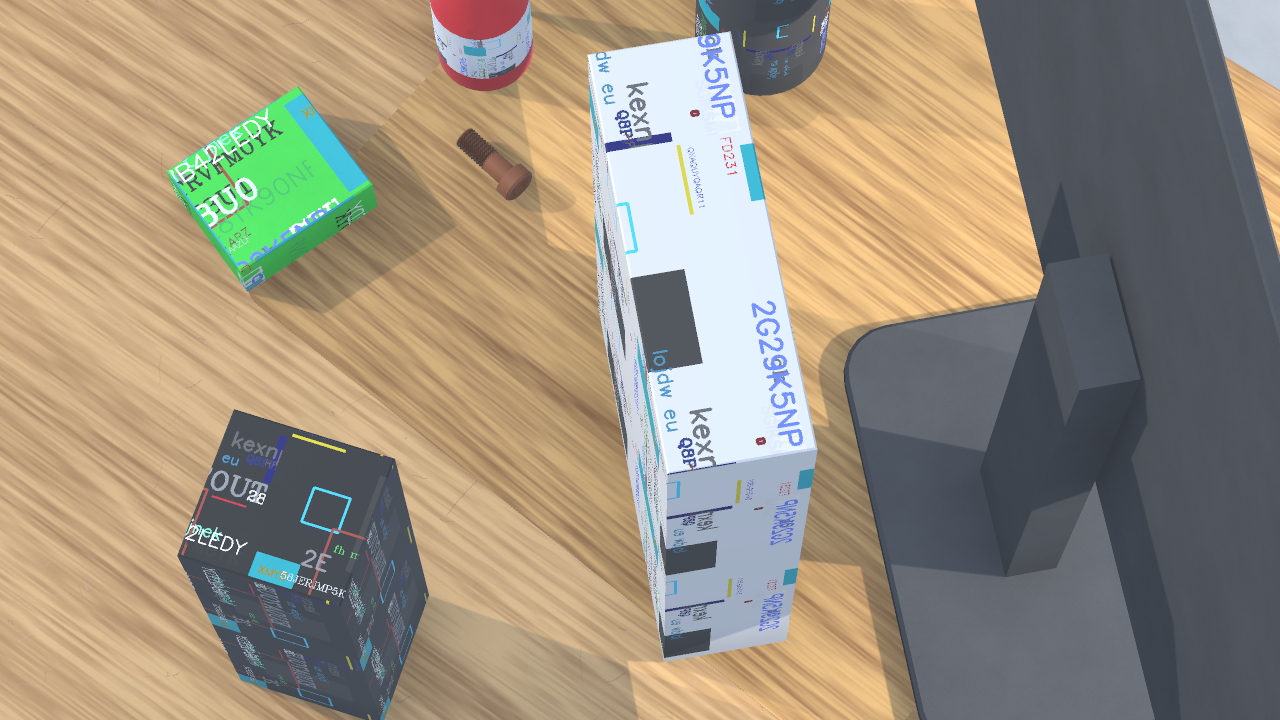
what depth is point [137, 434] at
approx. 5.0 ft
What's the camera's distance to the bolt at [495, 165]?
approx. 5.1 ft
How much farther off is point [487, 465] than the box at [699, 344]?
approx. 1.0 ft
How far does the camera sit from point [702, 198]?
approx. 4.1 ft
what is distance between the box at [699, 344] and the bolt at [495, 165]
approx. 1.2 ft
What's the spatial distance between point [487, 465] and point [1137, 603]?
approx. 1.1 ft
